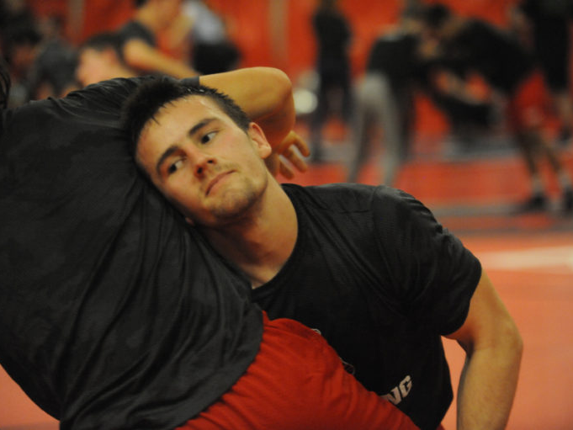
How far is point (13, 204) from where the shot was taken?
101 inches

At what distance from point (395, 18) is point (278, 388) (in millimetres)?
21416

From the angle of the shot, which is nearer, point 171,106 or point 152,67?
point 171,106

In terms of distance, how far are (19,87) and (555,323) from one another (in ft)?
28.3

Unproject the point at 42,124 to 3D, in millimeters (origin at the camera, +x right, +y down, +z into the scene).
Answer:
(-454, -167, 2676)

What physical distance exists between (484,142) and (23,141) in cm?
1800

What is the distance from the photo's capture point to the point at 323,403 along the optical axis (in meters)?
2.46

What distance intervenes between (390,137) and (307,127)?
13.6 m

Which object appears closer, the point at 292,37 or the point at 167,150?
the point at 167,150

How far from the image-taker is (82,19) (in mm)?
24595

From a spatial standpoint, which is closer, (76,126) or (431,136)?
(76,126)

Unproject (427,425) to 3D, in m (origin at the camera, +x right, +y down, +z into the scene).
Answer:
(0.31, 0.47, 3.18)

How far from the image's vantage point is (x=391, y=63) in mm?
10579

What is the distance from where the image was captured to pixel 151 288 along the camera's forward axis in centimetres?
253

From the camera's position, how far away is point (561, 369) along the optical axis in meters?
5.05

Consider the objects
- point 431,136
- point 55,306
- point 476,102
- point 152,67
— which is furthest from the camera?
point 431,136

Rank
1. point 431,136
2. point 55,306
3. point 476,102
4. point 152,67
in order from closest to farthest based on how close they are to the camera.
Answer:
point 55,306 < point 152,67 < point 476,102 < point 431,136

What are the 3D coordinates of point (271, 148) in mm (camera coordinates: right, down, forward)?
(-35, -155, 3360)

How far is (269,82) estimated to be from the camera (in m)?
3.36

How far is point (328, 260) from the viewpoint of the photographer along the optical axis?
2.83m

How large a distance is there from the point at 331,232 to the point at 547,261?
17.1 feet

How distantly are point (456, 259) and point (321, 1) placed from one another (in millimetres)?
13075

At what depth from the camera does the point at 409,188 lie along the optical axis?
1326cm
